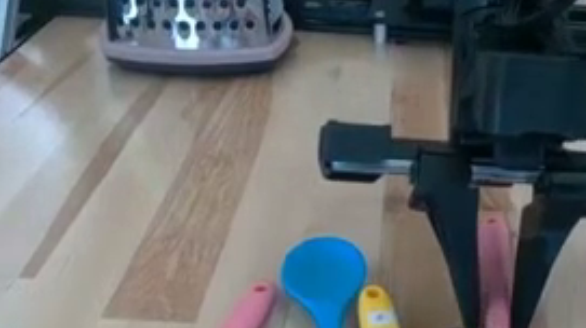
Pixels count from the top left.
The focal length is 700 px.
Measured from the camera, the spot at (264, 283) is 362 mm away.
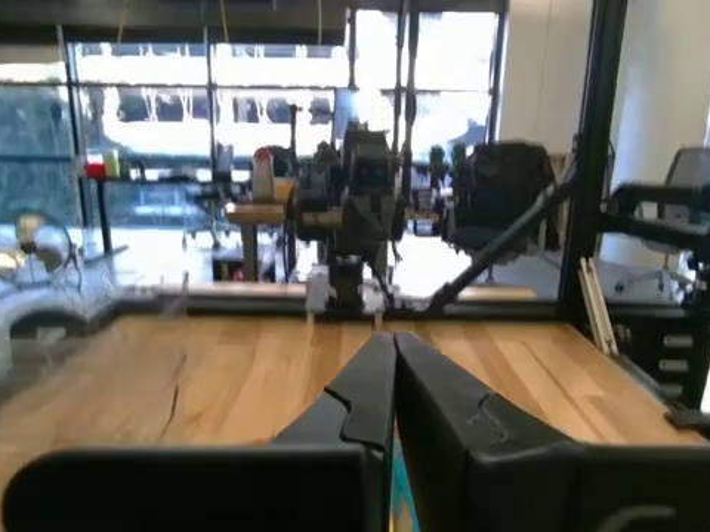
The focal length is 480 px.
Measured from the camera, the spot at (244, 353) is 638 mm away.
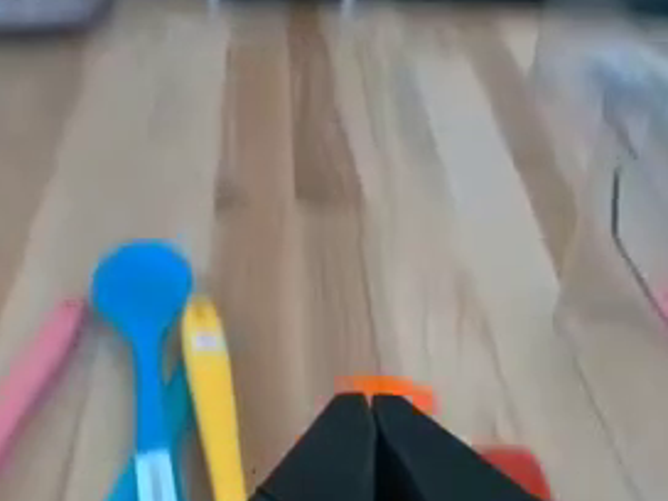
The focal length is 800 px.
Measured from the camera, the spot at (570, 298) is 394 mm away.
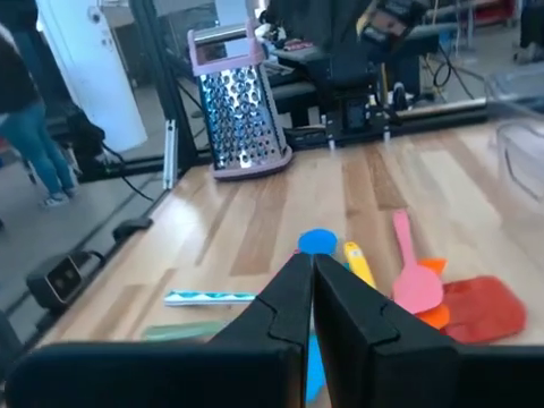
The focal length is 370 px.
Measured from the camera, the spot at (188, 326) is 351 mm away.
